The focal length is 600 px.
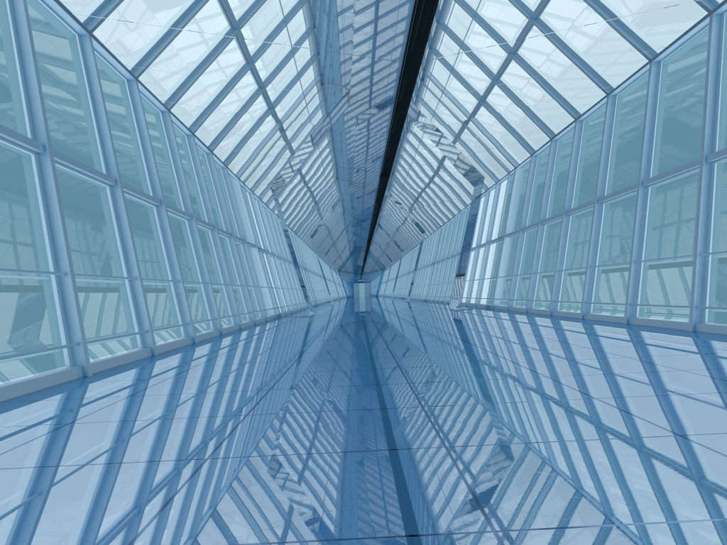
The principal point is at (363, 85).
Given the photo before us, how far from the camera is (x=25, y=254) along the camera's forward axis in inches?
1162

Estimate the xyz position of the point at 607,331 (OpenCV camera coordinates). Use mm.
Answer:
(3378, 3406, 8326)

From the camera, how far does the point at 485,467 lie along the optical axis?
88.4 inches

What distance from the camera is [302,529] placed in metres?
1.73

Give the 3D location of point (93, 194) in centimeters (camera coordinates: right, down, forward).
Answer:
(-1309, 531, 2913)

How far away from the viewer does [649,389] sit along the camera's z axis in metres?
3.72

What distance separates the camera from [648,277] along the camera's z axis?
29.1 m

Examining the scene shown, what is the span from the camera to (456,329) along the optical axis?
392 inches

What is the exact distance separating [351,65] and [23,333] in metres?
27.4

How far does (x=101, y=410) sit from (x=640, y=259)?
28.6 feet

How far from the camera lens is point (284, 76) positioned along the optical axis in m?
9.46

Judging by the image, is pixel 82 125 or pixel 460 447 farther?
pixel 82 125

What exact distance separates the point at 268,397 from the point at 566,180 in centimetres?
3141

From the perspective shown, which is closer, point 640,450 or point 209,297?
point 640,450

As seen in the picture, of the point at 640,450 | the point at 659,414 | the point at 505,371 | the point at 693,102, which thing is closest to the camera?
the point at 640,450

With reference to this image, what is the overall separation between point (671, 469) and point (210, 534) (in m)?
1.58

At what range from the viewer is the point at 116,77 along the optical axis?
1361 inches

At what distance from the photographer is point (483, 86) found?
32.8 feet

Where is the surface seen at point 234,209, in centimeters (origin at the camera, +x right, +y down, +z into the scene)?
(-386, 373, 1800)

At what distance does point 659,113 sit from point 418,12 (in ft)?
110

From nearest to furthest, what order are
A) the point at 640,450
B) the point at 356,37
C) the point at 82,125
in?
the point at 640,450 → the point at 356,37 → the point at 82,125

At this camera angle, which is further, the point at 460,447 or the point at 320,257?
the point at 320,257

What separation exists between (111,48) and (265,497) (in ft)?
28.0
